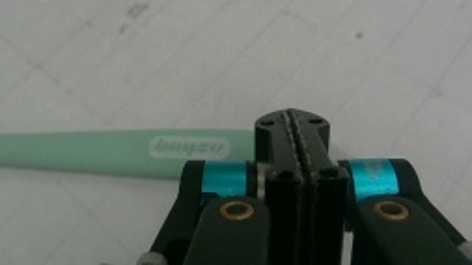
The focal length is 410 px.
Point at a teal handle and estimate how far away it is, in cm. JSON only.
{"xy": [146, 153], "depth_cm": 12.0}
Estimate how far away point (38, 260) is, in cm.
11.5
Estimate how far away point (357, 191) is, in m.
0.079
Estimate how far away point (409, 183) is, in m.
0.080
